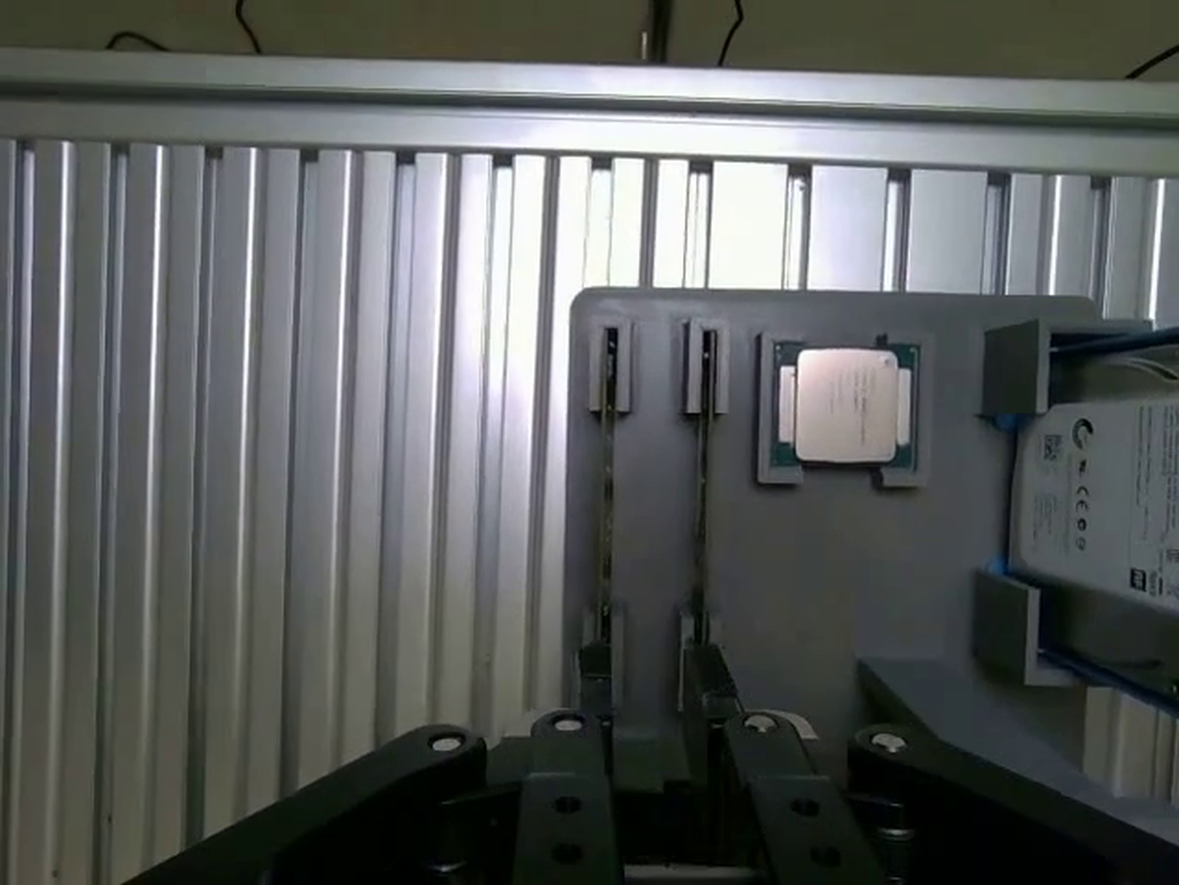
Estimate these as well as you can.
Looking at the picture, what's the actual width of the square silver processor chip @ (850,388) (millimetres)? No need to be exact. 38 mm
